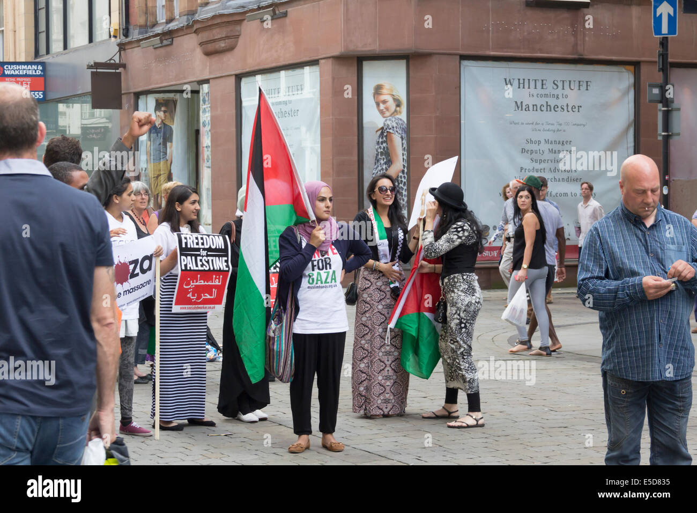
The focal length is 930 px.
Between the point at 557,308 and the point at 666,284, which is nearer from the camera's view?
the point at 666,284

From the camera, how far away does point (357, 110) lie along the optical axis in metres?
17.9

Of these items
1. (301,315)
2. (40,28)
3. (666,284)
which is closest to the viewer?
(666,284)

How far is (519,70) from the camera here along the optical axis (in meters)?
18.1

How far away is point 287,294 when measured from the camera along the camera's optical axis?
22.4 feet

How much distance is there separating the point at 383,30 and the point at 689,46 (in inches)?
263

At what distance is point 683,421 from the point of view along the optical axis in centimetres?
471

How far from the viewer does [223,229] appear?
832cm

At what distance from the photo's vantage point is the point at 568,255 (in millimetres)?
18578

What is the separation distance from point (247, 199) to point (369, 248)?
54.6 inches

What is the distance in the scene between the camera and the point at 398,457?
6.45 m

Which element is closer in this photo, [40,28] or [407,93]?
[407,93]

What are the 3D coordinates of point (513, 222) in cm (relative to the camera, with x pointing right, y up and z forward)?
(205, 42, 1160)

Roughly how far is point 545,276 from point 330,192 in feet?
15.4

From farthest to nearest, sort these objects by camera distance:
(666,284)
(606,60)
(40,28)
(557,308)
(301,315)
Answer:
(40,28), (606,60), (557,308), (301,315), (666,284)

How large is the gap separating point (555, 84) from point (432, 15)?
288 cm

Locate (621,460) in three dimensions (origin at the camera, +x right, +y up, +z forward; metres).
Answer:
(1.39, -1.04, 4.75)

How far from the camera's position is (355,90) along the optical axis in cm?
1783

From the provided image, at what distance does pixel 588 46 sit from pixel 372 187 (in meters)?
11.7

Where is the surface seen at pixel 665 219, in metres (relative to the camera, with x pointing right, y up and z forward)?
(1.62, 0.19, 4.79)

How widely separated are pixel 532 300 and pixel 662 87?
17.4ft

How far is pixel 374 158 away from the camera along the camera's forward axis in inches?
706
